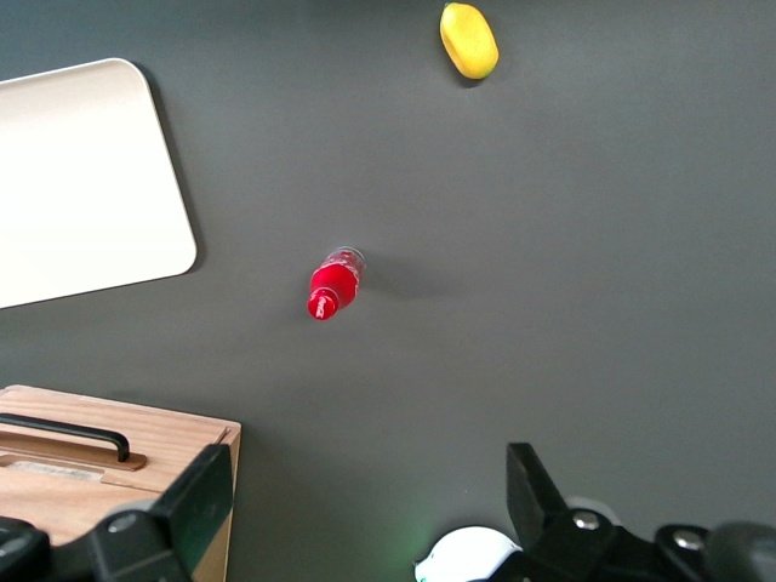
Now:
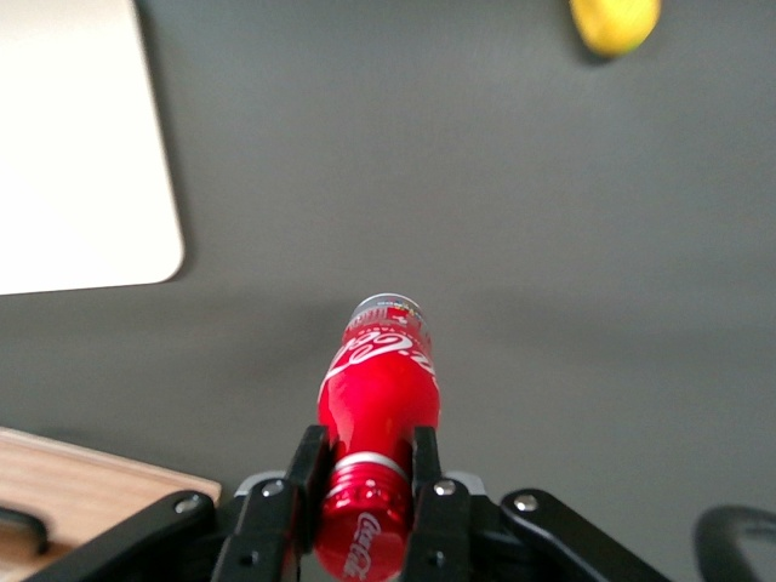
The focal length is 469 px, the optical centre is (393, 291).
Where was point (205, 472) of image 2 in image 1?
[228, 414]
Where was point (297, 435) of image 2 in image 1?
[293, 379]
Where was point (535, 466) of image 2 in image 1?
[473, 386]
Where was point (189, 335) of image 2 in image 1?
[206, 311]
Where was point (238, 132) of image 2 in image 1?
[225, 162]
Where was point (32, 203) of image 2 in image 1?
[89, 227]
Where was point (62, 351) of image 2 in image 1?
[117, 332]
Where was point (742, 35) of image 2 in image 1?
[569, 54]
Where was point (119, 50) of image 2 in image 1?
[139, 115]
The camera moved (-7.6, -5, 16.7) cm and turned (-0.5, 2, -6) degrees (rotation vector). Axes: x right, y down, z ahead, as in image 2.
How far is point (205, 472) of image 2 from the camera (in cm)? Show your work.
In image 1: (228, 414)
Lens distortion: small
With the camera's turn undone = (228, 414) rotated by (0.5, -2, 6) degrees = (198, 392)
Disparity in y = 392 - 472 = -80 px
Pixels from centre = 392 - 291 = 101 px
Depth = (focal length · move down - pixels from centre · move ahead) / disparity = (469 · (-5) - 101 · 16.7) / (-80) = (-2345 - 1686.7) / (-80) = -4031.7 / (-80) = 50.4 cm
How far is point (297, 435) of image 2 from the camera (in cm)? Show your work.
In image 1: (293, 379)
Lens distortion: small
With the camera's turn undone = (293, 379) rotated by (0.5, -2, 6) degrees = (267, 364)
Disparity in y = 364 - 435 = -71 px
Pixels from centre = 364 - 291 = 73 px
Depth = (focal length · move down - pixels from centre · move ahead) / disparity = (469 · (-5) - 73 · 16.7) / (-71) = (-2345 - 1219.1) / (-71) = -3564.1 / (-71) = 50.2 cm
